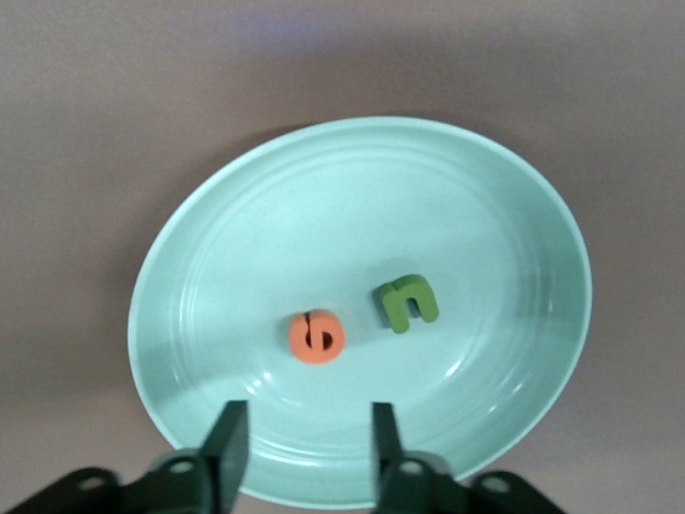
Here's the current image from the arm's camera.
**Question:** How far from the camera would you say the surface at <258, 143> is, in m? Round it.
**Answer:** About 0.19 m.

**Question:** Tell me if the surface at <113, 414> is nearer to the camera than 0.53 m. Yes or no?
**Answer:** Yes.

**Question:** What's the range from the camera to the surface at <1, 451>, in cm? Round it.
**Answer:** About 24 cm.

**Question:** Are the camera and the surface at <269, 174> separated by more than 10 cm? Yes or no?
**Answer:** Yes.

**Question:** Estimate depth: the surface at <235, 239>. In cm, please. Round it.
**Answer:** About 20 cm.

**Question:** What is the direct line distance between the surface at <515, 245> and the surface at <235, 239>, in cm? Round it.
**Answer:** About 12 cm.

